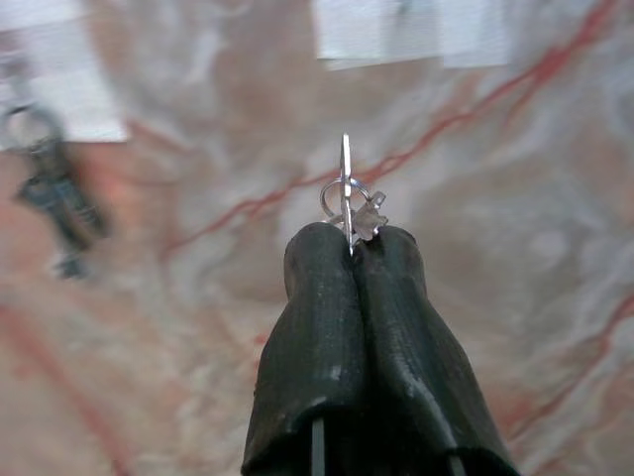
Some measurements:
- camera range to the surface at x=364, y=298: 72 millimetres
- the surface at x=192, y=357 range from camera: 298 millimetres
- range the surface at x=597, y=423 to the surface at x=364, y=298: 369 millimetres
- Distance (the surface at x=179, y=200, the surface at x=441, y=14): 178 millimetres
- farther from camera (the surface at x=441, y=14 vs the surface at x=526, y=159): the surface at x=526, y=159
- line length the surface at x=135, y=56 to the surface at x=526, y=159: 225 millimetres
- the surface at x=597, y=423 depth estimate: 328 millimetres
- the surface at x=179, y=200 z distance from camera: 244 millimetres
